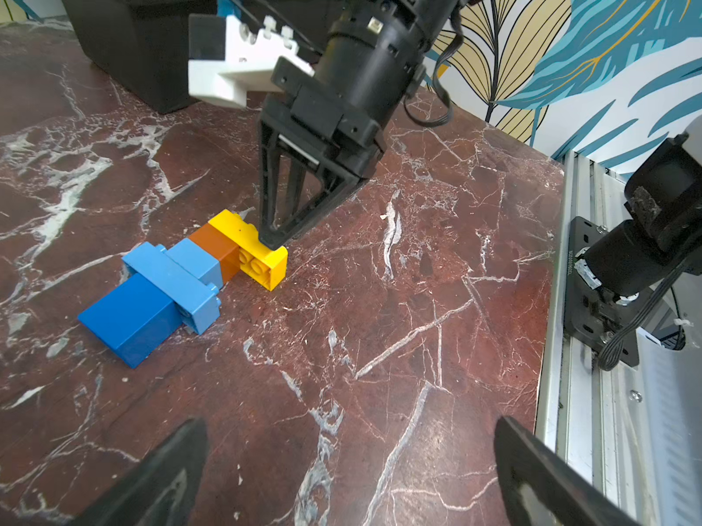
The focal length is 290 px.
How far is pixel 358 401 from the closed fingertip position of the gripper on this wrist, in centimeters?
12.7

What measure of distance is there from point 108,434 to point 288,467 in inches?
4.17

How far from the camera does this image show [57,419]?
0.17 metres

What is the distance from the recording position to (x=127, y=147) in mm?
292

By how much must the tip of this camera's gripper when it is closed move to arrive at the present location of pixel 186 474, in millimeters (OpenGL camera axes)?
(-46, -7, 12)

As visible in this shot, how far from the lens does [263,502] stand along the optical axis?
0.17 meters

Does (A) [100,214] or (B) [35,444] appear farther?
(A) [100,214]

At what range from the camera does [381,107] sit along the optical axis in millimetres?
180

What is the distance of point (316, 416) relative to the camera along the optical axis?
0.664ft

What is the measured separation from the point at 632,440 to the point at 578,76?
0.52m

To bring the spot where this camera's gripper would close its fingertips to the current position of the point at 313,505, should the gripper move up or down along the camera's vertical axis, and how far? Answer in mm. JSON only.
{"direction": "down", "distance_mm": 85}

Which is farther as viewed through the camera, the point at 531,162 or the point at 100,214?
the point at 531,162

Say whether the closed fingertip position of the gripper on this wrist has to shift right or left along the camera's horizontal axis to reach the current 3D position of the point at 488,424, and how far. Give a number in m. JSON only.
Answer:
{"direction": "right", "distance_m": 0.106}

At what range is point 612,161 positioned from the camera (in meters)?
0.55

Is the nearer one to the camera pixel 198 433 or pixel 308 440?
pixel 198 433

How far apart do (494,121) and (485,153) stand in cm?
17.8

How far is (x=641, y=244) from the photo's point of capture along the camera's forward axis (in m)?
0.29

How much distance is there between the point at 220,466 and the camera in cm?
17.4

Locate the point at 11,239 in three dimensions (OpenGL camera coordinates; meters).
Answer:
(-0.252, 0.016, -0.216)

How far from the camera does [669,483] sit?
236 mm

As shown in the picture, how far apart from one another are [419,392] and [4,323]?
28.4 centimetres

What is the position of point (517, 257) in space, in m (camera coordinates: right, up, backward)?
(0.196, 0.007, -0.350)

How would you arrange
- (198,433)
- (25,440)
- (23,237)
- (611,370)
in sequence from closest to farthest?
(198,433) < (25,440) < (23,237) < (611,370)

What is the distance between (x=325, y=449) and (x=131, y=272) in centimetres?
17.3

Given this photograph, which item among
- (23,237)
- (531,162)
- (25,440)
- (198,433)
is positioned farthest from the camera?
(531,162)

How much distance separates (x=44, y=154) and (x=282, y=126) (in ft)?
0.84

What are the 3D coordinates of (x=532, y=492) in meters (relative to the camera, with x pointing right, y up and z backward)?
(0.047, -0.056, -0.078)
